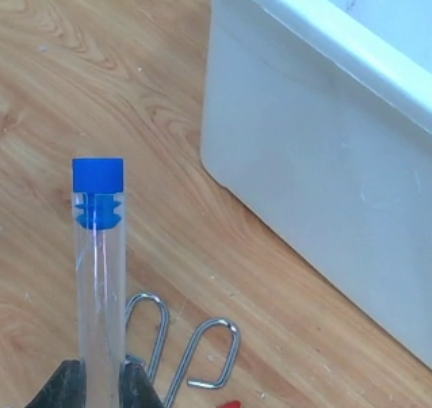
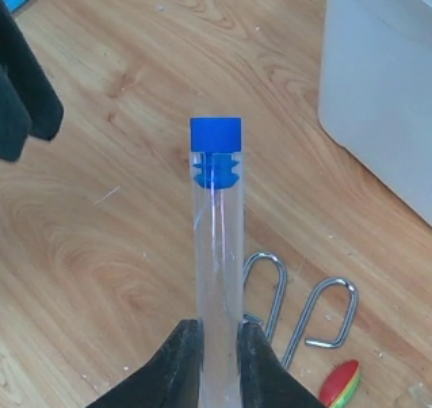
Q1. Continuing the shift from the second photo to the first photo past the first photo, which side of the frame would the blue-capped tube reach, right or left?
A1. left

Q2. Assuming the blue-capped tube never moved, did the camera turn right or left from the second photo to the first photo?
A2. right

